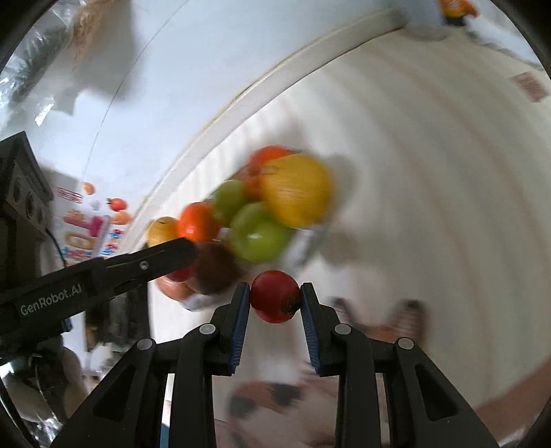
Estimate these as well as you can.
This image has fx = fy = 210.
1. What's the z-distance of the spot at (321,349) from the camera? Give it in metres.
~0.068 metres
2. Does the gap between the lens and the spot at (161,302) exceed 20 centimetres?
Yep
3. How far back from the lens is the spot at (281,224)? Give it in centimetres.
~17.8 centimetres
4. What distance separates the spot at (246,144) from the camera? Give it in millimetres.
~330 millimetres
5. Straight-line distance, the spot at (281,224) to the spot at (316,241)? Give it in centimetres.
~5.1 centimetres
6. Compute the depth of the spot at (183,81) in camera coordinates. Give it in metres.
~0.253 metres
